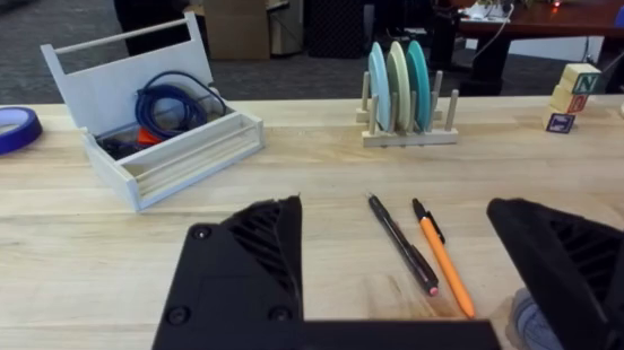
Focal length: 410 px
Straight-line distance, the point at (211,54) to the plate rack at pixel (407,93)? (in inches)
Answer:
That's roughly 113.9 inches.
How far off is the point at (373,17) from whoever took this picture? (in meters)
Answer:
The point at (373,17) sits about 3.051 meters away.
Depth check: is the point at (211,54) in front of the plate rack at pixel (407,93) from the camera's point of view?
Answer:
Nope
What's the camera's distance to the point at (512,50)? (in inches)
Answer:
Around 123.1 inches.
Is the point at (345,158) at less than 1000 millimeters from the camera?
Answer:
Yep
